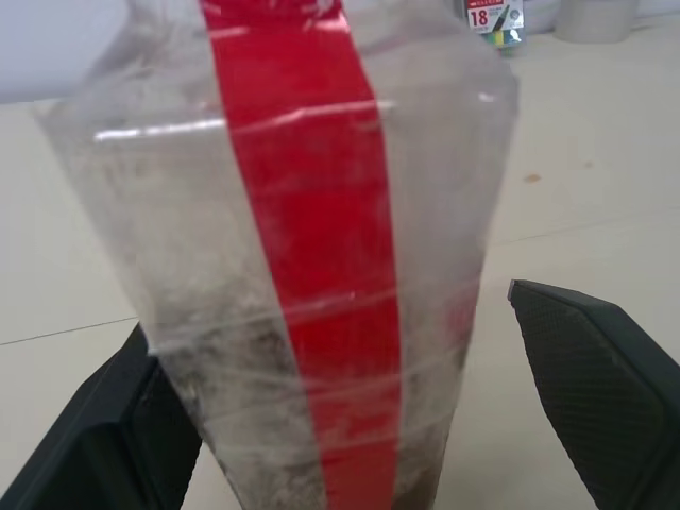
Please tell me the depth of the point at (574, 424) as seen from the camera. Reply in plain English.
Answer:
The point at (574, 424) sits about 2.9in away.
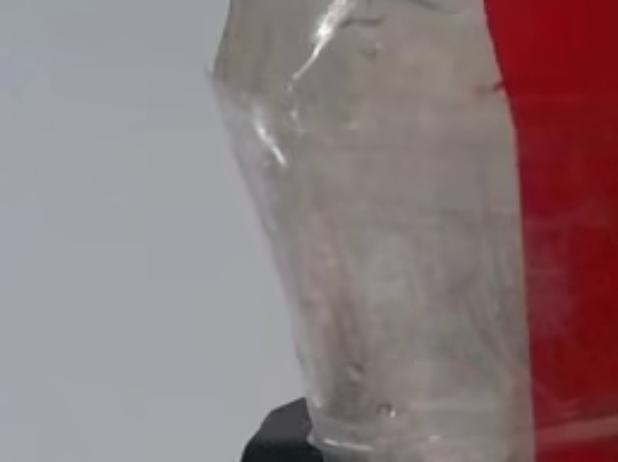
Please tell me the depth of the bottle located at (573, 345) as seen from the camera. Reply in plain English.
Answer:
The bottle located at (573, 345) sits about 2.2in away.
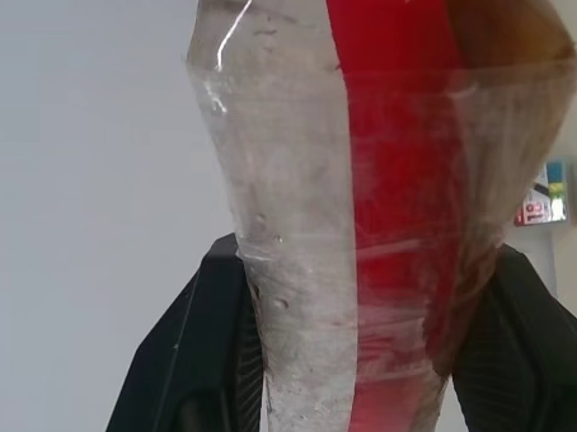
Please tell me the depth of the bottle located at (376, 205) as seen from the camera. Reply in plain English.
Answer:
The bottle located at (376, 205) sits about 2.3in away.
